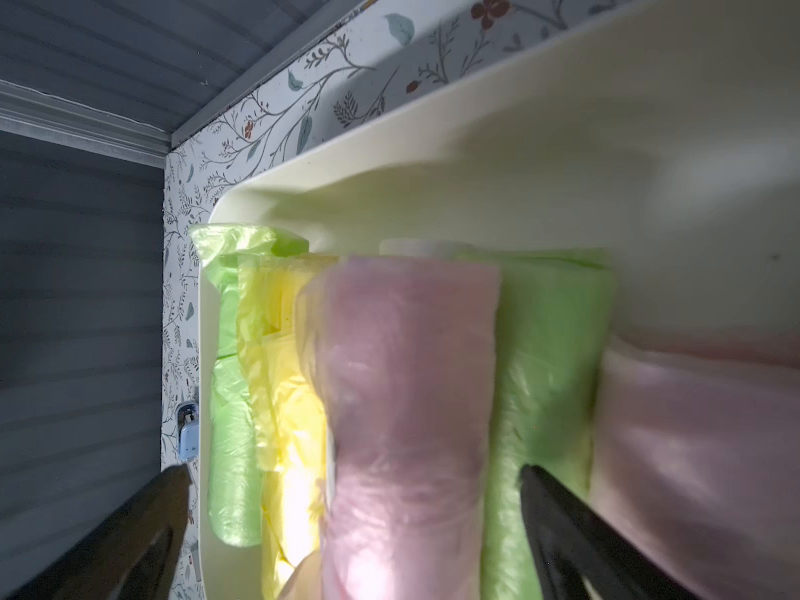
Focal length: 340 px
1. How far is the fingertip position from the green roll located at (557, 286) in centimetres? Just the number.
7.7
